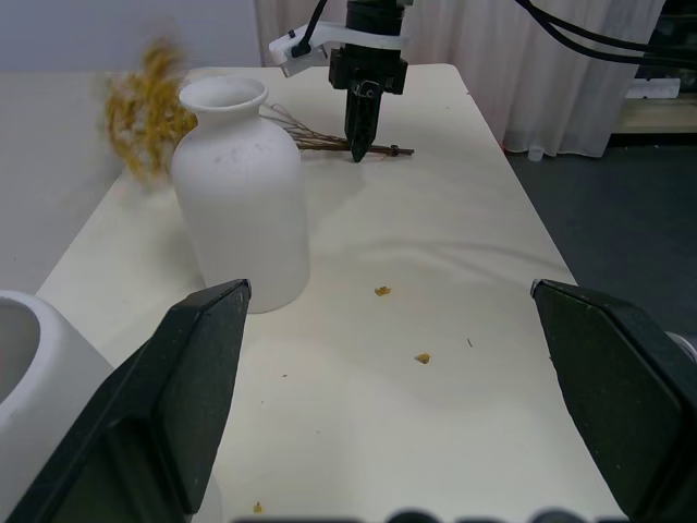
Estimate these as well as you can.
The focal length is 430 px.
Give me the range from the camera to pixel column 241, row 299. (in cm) approx. 9.5 centimetres
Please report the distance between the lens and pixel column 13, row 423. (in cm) approx. 10.3 centimetres
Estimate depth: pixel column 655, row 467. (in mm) approx. 64 millimetres
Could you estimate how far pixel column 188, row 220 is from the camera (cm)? approx. 25.0 centimetres
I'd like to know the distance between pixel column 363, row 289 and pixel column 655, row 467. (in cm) approx. 25.0 centimetres
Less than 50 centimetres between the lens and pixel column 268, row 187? yep
